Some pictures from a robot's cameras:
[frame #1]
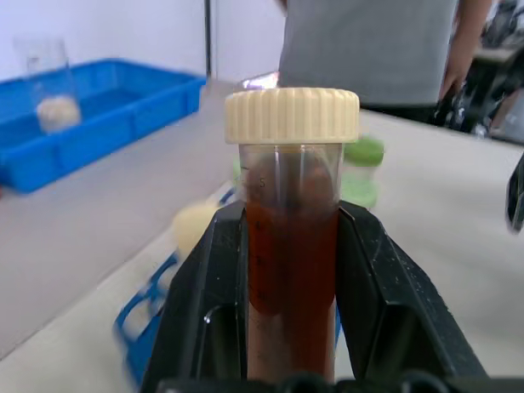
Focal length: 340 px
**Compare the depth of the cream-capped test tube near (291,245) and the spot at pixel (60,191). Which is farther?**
The spot at pixel (60,191)

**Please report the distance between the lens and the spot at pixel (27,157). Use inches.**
Roughly 14.5 inches

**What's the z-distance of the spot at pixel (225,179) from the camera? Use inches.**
Roughly 17.4 inches

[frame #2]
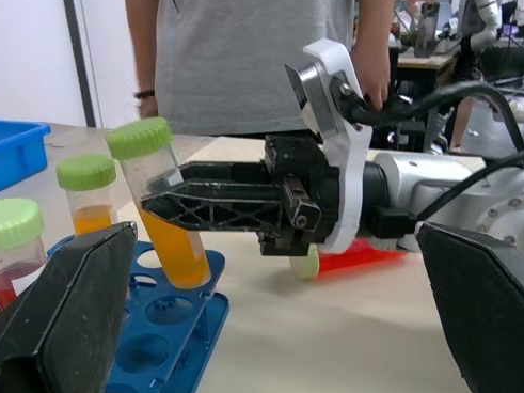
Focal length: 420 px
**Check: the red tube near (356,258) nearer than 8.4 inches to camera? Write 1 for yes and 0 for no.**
0

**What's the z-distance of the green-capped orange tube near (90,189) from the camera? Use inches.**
Roughly 10.0 inches

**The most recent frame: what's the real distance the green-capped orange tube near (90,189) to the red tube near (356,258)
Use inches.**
Roughly 8.7 inches

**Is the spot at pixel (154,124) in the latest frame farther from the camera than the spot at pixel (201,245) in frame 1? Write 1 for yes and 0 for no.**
1

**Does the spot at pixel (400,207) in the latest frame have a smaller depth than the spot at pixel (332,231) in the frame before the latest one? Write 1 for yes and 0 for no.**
0

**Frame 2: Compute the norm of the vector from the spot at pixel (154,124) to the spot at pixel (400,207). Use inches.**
Roughly 5.9 inches

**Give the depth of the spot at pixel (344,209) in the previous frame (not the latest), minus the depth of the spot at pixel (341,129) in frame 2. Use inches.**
-5.5 inches

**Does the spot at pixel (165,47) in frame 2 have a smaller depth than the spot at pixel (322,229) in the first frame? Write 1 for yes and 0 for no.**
0

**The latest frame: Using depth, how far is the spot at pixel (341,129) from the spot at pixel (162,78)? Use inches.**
Roughly 27.6 inches

